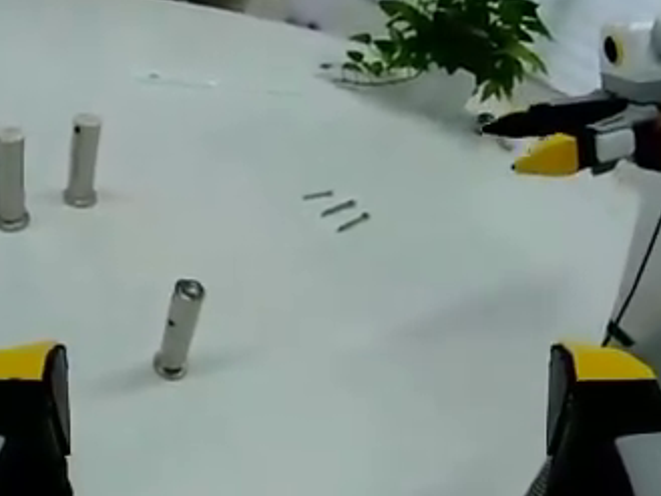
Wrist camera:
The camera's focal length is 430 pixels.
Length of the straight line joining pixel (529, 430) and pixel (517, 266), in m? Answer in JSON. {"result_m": 0.245}
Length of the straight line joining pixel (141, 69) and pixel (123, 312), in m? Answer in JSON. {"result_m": 0.410}
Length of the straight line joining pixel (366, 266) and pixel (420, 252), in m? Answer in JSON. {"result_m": 0.078}
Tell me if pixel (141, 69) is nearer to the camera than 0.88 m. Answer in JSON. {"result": true}
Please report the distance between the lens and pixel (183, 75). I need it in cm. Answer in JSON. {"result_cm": 53.4}
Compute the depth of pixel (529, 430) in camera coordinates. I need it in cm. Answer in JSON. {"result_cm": 26.9}
